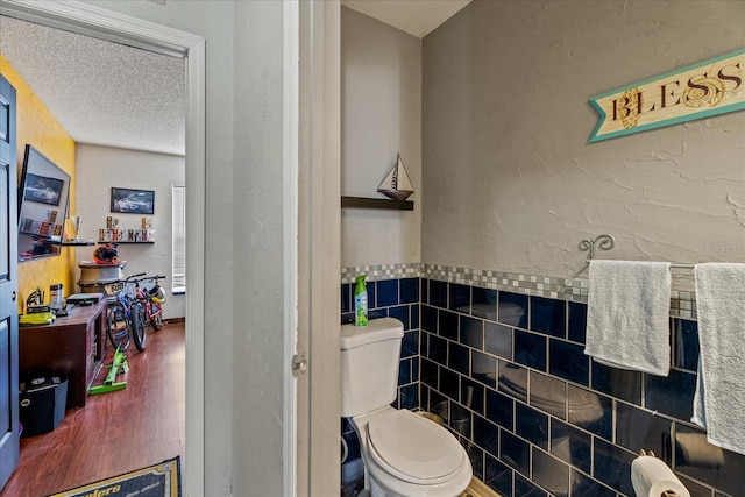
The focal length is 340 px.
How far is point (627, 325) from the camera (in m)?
1.086
